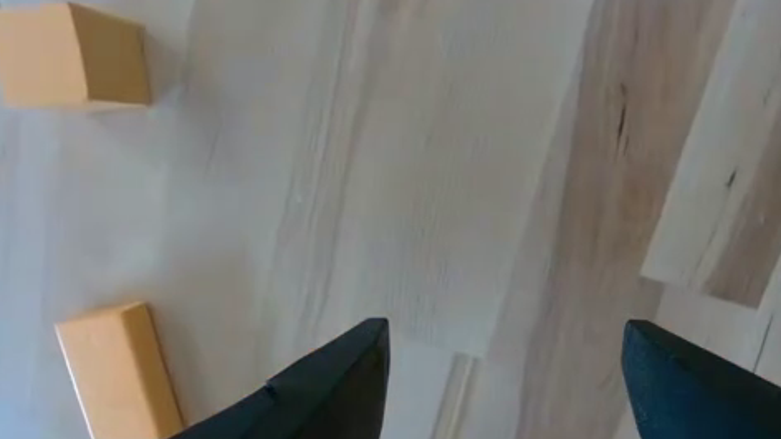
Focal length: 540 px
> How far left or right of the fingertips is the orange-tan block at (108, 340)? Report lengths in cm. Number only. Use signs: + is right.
-14.6
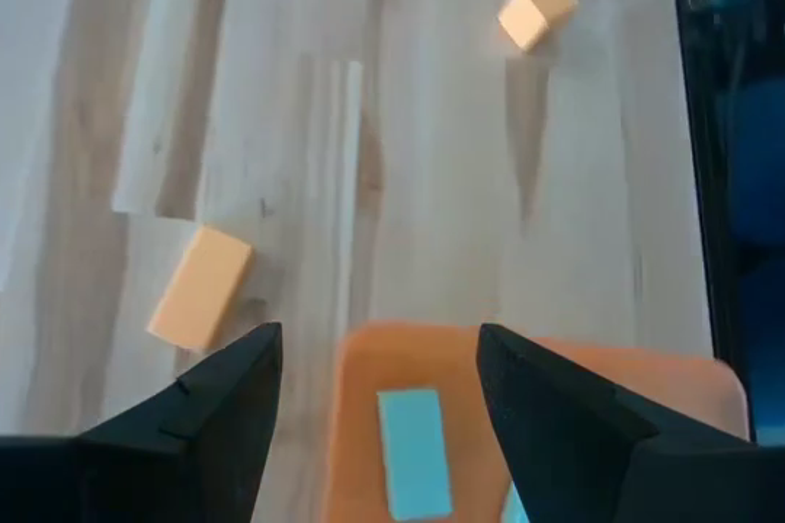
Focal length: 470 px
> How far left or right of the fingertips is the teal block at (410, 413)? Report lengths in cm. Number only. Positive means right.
2.3
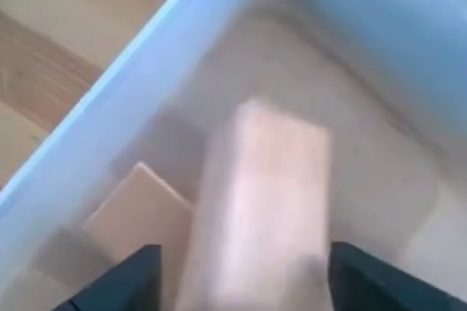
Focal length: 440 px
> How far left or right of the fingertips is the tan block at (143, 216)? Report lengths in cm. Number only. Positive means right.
-3.6
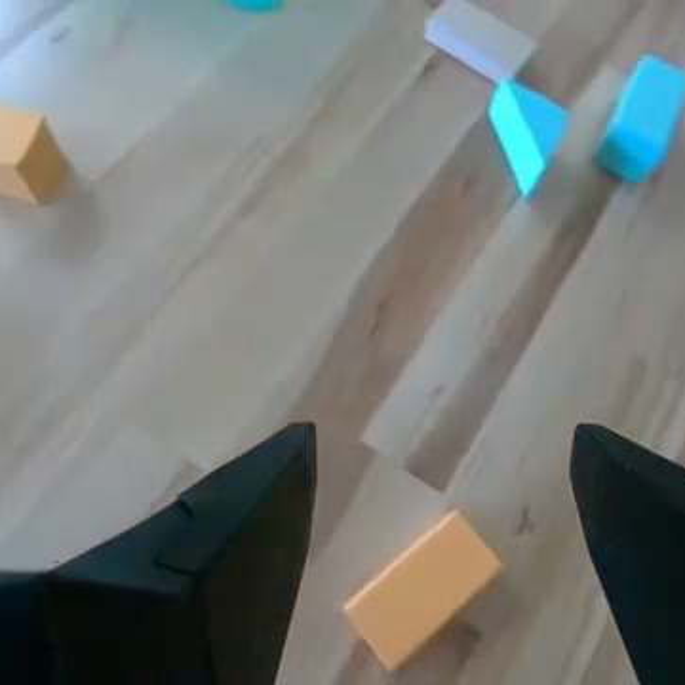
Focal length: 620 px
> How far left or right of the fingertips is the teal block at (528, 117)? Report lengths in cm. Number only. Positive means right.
5.6
